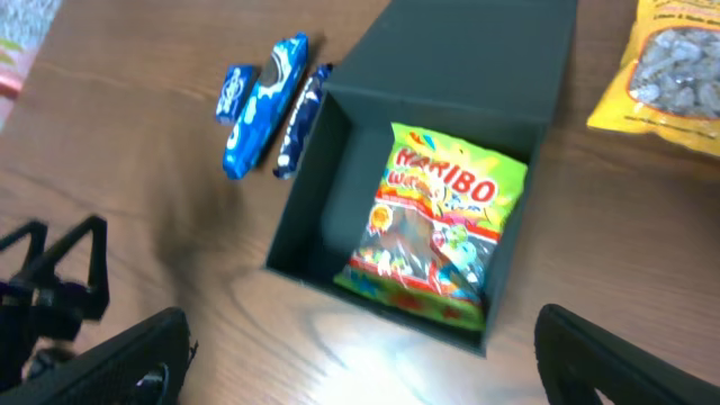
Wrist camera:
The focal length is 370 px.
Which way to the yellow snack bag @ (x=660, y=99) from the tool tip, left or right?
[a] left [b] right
b
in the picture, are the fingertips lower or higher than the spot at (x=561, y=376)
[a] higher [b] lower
a
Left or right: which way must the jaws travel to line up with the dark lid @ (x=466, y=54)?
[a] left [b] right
b
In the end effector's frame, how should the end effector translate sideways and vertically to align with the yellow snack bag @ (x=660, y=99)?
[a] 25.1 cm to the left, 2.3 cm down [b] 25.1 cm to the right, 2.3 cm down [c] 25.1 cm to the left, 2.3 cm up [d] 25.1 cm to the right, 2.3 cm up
d
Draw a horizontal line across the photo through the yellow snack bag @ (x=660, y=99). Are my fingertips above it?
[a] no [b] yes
a
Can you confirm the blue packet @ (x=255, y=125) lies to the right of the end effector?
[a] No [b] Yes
a
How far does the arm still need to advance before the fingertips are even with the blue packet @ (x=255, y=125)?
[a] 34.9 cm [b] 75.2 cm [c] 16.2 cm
a
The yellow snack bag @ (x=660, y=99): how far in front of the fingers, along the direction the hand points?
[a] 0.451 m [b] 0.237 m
b
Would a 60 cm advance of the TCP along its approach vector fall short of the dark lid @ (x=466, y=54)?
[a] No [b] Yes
a
